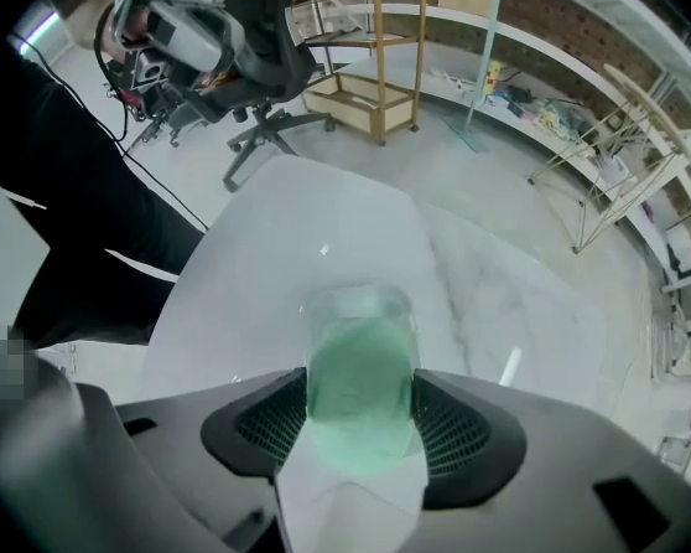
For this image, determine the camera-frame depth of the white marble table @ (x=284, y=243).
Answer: About 18.7 cm from the camera.
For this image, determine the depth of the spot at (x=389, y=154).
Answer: About 78.9 cm from the camera.
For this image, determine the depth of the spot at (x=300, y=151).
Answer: About 89.0 cm from the camera.
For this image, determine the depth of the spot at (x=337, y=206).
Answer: About 19.0 cm from the camera.
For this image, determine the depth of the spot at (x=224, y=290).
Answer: About 18.3 cm from the camera.
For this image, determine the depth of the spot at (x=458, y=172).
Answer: About 70.0 cm from the camera.
